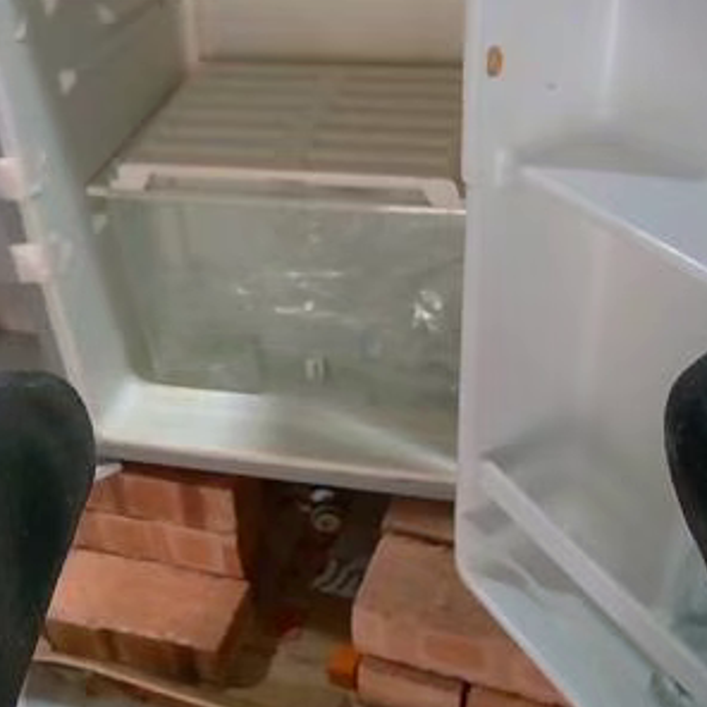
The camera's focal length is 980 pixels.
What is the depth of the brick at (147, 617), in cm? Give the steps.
True span ≈ 10.5 cm
Endpoints: (137, 667), (160, 564)
Span in pixels = √((160 - 137)² + (667 - 564)²) = 106 px
Depth = focal length × true span / span in pixels = 980 × 10.5 / 106 = 97.1 cm
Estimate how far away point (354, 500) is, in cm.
115.6
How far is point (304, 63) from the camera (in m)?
1.00
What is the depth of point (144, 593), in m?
1.00
